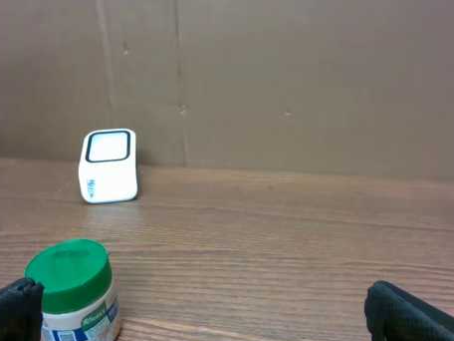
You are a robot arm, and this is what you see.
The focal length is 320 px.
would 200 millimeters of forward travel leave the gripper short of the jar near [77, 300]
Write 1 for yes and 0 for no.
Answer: 0
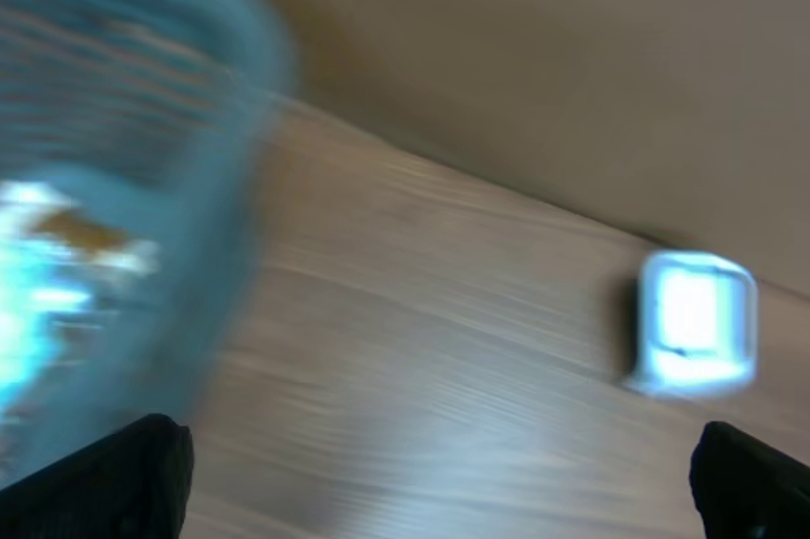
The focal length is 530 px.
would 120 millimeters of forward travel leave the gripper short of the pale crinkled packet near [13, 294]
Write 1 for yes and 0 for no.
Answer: 1
